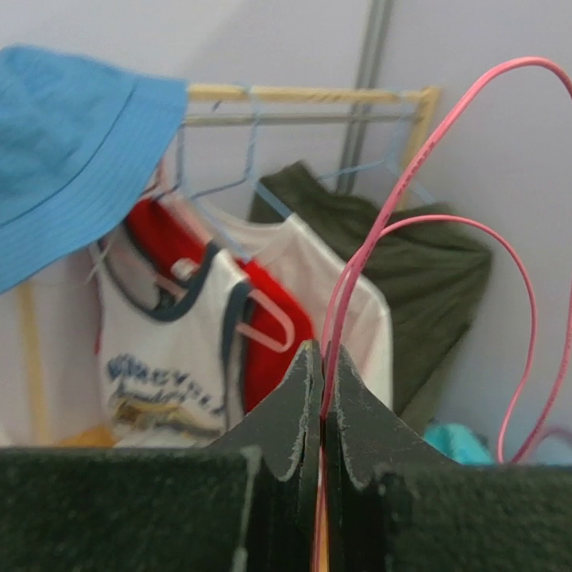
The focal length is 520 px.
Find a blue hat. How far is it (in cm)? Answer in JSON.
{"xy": [39, 155], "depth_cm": 41.9}
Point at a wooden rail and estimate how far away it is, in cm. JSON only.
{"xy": [313, 93], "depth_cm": 63.6}
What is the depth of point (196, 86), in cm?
53.2
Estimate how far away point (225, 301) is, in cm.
50.3
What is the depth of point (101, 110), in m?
0.449
